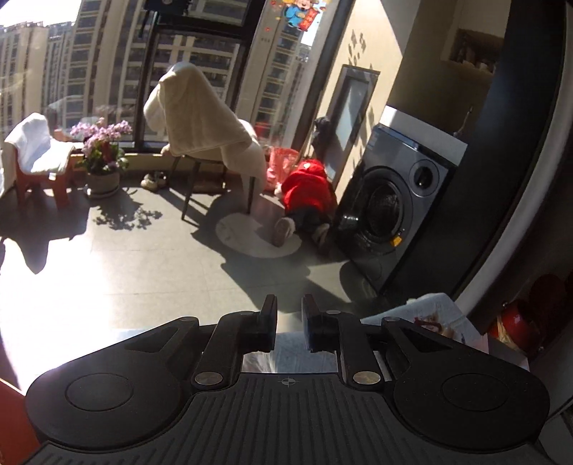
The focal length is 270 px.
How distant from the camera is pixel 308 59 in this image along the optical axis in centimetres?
183.1

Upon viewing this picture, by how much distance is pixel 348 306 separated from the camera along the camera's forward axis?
1.322 m

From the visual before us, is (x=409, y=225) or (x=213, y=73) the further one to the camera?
(x=213, y=73)

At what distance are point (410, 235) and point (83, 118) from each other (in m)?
2.274

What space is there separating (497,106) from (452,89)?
2.989ft

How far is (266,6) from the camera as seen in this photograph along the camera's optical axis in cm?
140.8

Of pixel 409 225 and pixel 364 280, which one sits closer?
pixel 409 225

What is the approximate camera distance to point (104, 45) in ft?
3.730

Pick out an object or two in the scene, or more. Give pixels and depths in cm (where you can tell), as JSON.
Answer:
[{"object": "cream blanket", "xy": [201, 118], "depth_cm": 118.1}, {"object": "flower pot", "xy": [102, 161], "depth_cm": 132.2}, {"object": "white-clothed table", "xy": [444, 308], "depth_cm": 64.8}, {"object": "red stool", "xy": [36, 179]}]

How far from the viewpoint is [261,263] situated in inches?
55.48

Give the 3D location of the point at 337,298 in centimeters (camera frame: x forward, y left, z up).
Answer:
(135.1, -25.1, -32.8)

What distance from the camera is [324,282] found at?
4.680 ft

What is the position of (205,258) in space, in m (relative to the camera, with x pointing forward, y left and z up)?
(1.312, 0.421, -0.117)

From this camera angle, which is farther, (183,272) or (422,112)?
(422,112)

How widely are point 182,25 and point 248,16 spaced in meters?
0.461

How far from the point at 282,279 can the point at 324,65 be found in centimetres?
171.9

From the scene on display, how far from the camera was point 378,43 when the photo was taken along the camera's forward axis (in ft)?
4.497

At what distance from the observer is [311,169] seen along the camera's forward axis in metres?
1.796
